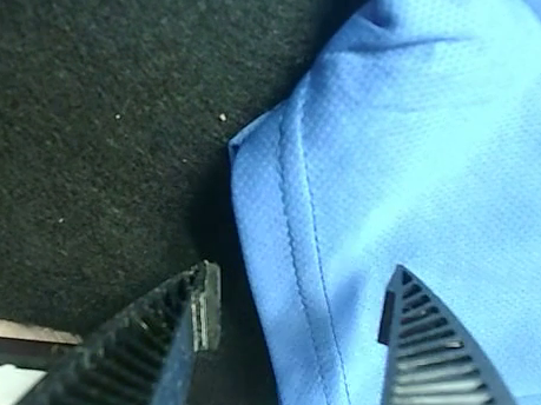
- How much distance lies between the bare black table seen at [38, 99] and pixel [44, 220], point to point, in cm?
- Approximately 3.0cm.
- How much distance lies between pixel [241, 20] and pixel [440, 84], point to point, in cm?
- Approximately 4.7cm.
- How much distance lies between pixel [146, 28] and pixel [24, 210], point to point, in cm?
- Approximately 5.4cm.
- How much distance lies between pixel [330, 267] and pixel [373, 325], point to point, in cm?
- Approximately 2.1cm.
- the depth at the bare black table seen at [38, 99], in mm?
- It's 120mm away.
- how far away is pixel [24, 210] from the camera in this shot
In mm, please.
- Pixel [24, 210] sits about 129mm away.
